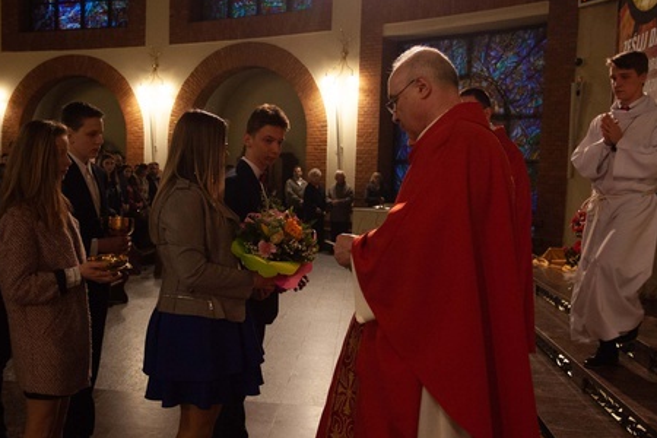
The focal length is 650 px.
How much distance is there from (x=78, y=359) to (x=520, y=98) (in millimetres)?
11509

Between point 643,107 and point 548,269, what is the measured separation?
14.0 ft

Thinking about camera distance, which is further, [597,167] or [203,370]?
[597,167]

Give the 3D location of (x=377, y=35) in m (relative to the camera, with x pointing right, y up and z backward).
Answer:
(0.91, 3.55, -12.88)

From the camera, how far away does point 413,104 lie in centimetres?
208

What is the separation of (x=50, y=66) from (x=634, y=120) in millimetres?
13708

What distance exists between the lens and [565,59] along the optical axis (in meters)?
11.2

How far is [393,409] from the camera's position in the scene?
1872 millimetres

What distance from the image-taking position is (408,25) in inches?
499

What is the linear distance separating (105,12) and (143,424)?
13890 millimetres

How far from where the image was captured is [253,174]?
3022mm

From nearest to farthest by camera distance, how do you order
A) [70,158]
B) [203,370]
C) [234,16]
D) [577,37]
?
[203,370], [70,158], [577,37], [234,16]

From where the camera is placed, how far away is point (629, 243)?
4444mm

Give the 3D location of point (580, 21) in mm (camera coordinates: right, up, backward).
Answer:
(4011, 3181, -11136)

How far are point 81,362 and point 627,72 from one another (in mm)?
3698

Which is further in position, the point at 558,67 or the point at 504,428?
the point at 558,67

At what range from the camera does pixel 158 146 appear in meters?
14.5

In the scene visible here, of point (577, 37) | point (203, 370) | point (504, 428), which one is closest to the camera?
point (504, 428)

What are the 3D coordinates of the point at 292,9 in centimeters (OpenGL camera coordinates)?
(-81, 453, -1415)

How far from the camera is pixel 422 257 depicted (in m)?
1.88

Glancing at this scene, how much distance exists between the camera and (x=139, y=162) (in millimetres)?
14515

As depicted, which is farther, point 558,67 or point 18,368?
point 558,67

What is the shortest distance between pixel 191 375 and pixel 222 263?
44 cm
